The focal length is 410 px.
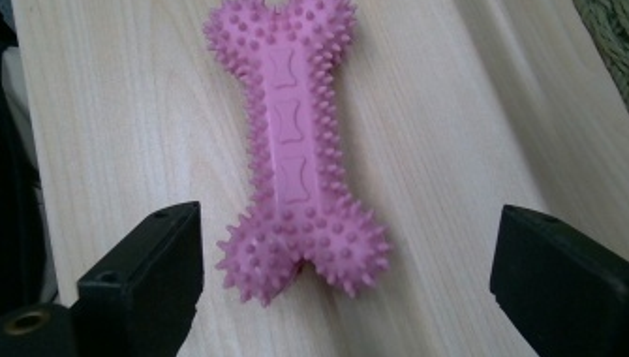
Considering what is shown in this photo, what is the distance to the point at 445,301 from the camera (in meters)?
0.15

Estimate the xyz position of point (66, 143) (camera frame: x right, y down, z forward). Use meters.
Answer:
(-0.110, -0.015, 0.178)

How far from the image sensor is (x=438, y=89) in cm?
16.9

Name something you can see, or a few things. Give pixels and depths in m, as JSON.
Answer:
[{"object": "narrow shaft", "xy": [286, 124], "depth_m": 0.139}]

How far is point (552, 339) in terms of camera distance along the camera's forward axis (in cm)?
7.6

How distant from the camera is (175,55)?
18.4 cm

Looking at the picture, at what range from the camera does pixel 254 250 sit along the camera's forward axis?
0.13 meters

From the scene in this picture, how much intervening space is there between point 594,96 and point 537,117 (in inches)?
0.91

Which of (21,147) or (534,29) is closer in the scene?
(534,29)

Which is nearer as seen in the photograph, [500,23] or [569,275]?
[569,275]

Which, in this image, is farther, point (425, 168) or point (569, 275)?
point (425, 168)

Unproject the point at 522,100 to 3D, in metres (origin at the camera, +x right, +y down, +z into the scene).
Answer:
(0.082, -0.031, 0.164)

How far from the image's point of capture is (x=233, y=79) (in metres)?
0.18

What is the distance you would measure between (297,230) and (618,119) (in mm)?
131

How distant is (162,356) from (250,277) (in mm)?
56

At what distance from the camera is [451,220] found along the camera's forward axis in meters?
0.15

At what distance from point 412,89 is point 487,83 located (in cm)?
3.0

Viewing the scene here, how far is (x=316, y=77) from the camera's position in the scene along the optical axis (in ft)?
0.48
